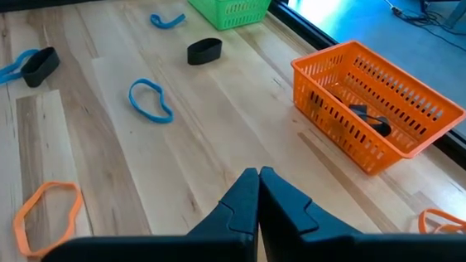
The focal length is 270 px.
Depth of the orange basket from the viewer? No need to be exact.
0.33 m

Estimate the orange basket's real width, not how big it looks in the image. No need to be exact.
0.15 m

